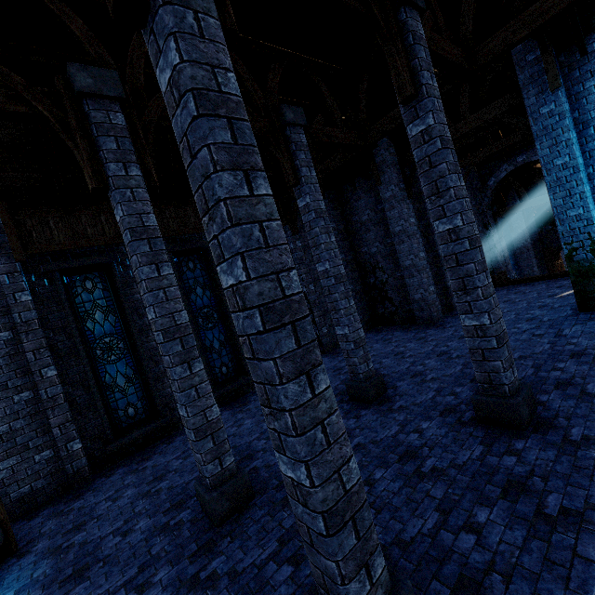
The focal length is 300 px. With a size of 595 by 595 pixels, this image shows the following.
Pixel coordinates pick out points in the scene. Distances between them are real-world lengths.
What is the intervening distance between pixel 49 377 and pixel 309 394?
8.07 meters

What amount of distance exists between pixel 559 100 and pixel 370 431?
10003 mm

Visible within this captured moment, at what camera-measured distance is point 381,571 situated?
8.18 feet

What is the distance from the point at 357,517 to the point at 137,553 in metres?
4.24

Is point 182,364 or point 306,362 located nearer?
point 306,362

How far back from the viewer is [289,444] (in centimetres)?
230

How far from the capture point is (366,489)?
14.6ft

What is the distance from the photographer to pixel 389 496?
419 centimetres

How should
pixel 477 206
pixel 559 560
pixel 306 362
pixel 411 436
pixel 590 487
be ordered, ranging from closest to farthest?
pixel 306 362 → pixel 559 560 → pixel 590 487 → pixel 411 436 → pixel 477 206

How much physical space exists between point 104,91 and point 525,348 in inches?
404

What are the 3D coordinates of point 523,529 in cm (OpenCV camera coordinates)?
(244, 251, 321)

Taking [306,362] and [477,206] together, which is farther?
[477,206]

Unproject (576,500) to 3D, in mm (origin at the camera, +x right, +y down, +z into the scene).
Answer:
(3145, 2287, 3350)

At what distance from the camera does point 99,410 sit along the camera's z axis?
26.1 feet

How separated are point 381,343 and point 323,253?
6231 millimetres

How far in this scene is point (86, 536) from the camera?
5332 millimetres

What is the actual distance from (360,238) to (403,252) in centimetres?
255

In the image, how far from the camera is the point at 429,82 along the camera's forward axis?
4613mm

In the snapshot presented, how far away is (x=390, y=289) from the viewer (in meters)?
13.9

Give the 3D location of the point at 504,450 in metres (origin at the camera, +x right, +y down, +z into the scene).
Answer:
(3.06, 2.27, 4.41)

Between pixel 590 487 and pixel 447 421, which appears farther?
pixel 447 421

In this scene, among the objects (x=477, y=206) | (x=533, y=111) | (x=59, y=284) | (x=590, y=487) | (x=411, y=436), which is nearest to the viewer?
(x=590, y=487)

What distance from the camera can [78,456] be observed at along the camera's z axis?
7445 millimetres
